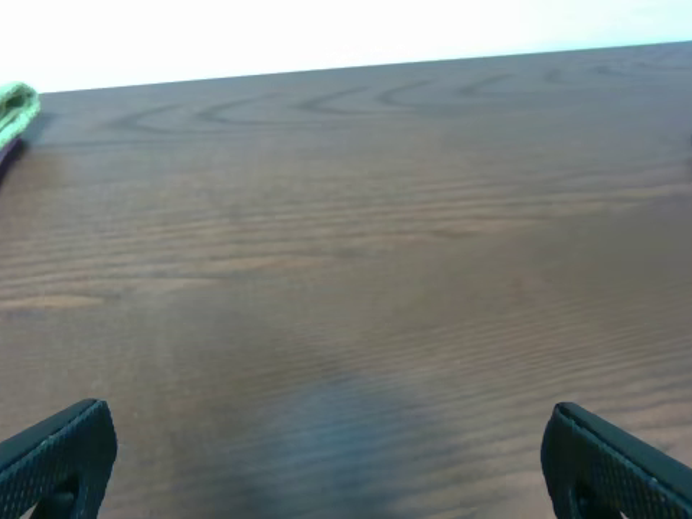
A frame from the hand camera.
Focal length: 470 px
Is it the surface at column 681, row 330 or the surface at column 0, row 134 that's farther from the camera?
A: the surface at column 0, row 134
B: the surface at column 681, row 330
A
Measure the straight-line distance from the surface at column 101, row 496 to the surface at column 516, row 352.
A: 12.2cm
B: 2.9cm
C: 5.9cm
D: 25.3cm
D
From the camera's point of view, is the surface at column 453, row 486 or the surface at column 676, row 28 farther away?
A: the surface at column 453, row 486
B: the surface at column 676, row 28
B
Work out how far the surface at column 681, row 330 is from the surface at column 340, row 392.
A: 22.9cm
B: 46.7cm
A
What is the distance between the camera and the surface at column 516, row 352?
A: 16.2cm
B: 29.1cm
B
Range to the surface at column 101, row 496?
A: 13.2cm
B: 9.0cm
B
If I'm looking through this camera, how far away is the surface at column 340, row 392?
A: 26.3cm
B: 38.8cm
A
